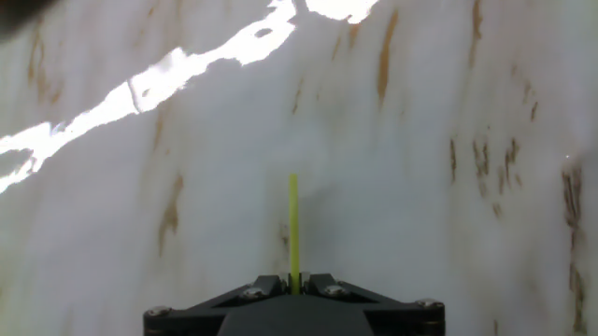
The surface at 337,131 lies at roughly 30 cm from the camera.
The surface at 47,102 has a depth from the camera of 32 cm.
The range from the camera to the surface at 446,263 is 27 cm.
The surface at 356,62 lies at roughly 31 cm from the camera.
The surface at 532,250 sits 27 cm from the camera.
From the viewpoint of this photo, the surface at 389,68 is 30 cm away.
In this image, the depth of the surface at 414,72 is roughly 30 cm.
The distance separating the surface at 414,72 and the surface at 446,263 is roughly 13 cm.
